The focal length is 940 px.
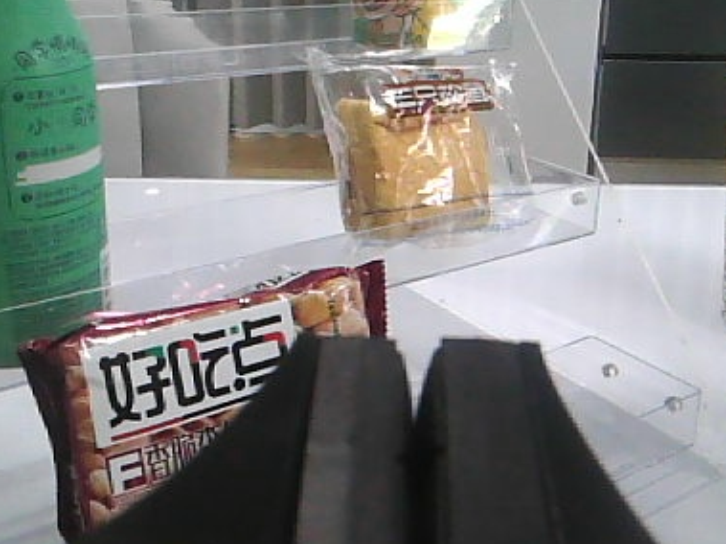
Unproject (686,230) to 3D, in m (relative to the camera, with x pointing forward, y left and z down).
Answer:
(0.813, -0.285, -0.036)

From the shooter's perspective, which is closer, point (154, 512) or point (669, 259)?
point (154, 512)

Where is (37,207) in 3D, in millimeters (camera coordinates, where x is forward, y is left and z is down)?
(351, 118, -24)

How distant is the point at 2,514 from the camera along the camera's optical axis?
1.495 feet

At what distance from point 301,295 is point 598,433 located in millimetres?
221

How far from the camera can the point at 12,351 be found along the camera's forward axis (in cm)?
35.8

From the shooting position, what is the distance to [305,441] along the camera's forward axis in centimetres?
9.1

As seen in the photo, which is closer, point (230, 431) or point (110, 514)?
point (230, 431)

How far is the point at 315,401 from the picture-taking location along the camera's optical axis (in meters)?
0.10

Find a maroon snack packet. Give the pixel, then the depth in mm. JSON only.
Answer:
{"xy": [198, 389], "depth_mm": 352}

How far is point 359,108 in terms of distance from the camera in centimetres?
45.7

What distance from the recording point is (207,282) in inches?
15.14

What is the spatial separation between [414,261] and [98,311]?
15.8 cm

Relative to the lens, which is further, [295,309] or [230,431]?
[295,309]

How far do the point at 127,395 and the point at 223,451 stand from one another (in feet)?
0.86

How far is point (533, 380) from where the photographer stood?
0.341 feet

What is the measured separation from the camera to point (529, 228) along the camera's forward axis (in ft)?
1.62

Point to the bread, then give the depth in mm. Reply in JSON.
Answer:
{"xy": [414, 148], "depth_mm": 461}
